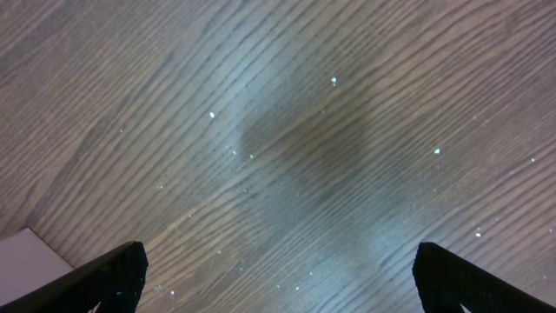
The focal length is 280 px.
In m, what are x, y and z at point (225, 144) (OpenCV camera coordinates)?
(-0.047, -0.010, 0.267)

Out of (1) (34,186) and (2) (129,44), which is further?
(1) (34,186)

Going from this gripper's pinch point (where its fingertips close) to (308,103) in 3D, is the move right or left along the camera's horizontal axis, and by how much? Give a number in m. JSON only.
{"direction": "right", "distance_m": 0.031}

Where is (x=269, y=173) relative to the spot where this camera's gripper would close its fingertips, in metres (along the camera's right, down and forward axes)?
(-0.005, -0.018, 0.177)

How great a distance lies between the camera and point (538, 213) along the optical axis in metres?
0.272

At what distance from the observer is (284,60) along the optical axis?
25.2 cm

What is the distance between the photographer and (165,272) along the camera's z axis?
0.963 ft

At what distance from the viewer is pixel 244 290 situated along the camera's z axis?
0.969 ft

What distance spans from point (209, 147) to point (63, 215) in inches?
6.64

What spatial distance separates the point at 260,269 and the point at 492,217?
236mm

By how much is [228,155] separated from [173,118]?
61 millimetres

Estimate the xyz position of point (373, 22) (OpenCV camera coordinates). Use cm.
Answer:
(8.5, -11.6, 24.5)

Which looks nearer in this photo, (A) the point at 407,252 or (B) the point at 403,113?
(B) the point at 403,113

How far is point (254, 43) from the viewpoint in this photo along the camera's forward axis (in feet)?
0.820

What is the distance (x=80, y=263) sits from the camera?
0.965ft

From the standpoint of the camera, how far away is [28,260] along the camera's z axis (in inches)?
10.58

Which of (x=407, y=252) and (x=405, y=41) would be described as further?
(x=407, y=252)

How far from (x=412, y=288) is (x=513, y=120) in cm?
19.0

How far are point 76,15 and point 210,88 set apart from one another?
135mm

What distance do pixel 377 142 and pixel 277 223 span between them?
12.4 cm

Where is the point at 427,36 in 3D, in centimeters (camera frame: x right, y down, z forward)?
(13.4, -10.5, 24.6)

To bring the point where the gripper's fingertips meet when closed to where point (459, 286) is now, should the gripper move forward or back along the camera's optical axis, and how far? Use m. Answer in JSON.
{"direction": "back", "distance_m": 0.023}

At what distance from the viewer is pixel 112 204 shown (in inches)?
11.07

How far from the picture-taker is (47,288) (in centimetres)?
6.4

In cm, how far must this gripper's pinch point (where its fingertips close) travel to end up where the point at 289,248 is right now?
20.0
